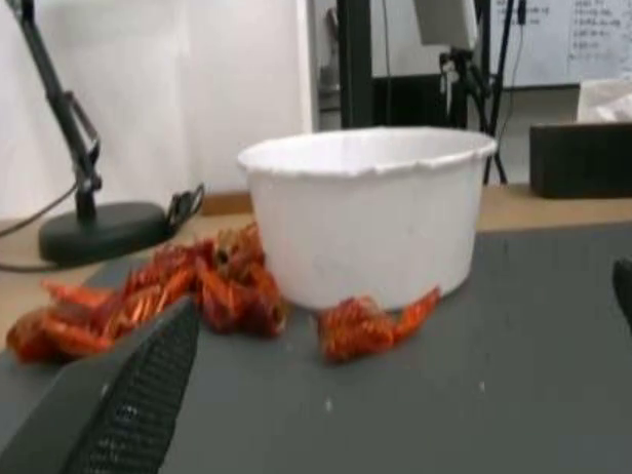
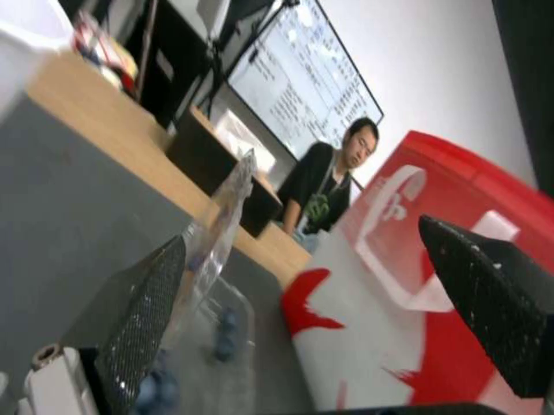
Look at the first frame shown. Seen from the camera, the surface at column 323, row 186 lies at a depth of 35.4 centimeters.
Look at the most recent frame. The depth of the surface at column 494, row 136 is 349.8 centimeters.
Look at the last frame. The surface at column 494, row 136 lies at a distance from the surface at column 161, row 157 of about 425.3 centimeters.
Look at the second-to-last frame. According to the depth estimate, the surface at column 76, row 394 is 8.7 centimeters from the camera.
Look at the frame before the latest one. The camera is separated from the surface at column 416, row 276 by 37.6 centimeters.
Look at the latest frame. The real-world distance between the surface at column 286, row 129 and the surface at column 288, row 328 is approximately 230.3 centimeters.
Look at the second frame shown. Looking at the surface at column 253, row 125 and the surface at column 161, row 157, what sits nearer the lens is the surface at column 161, row 157.
